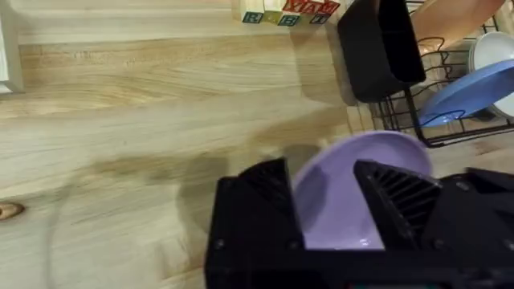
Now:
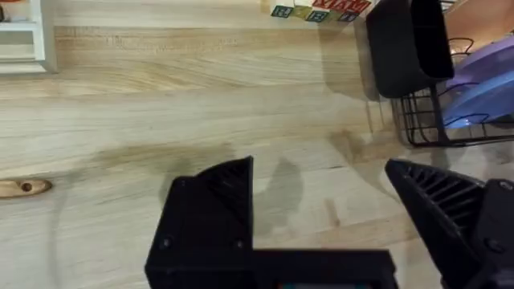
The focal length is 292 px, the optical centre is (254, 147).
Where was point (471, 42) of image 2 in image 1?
[442, 40]
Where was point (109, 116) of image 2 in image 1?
[81, 133]
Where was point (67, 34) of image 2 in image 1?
[32, 52]
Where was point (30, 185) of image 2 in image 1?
[1, 210]
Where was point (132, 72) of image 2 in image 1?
[103, 87]
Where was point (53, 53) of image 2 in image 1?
[18, 73]
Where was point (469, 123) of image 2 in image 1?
[447, 120]
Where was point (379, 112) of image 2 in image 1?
[357, 112]
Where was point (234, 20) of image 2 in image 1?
[206, 29]
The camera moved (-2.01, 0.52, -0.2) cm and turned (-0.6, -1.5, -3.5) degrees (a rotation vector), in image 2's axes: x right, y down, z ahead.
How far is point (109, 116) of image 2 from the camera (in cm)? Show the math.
Same point in image 1: (81, 133)
Lens distortion: small
Without the rotation = (81, 133) rotated by (0.6, 1.5, 3.5) degrees = (92, 120)
Parallax in x = 92 - 109 = -17 px
Pixels from centre = 92 - 254 = -162 px
Depth = (focal length * move right - pixels from centre * move ahead) / parallax = (292 * (-2.01) - (-162) * (-0.2)) / (-17) = (-586.92 - 32.4) / (-17) = -619.32 / (-17) = 36.4 cm
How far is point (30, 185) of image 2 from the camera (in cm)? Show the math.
Same point in image 1: (1, 210)
Lens distortion: small
Without the rotation = (1, 210) rotated by (0.6, 1.5, 3.5) degrees = (11, 191)
Parallax in x = 11 - 30 = -19 px
Pixels from centre = 11 - 254 = -243 px
Depth = (focal length * move right - pixels from centre * move ahead) / parallax = (292 * (-2.01) - (-243) * (-0.2)) / (-19) = (-586.92 - 48.6) / (-19) = -635.52 / (-19) = 33.4 cm
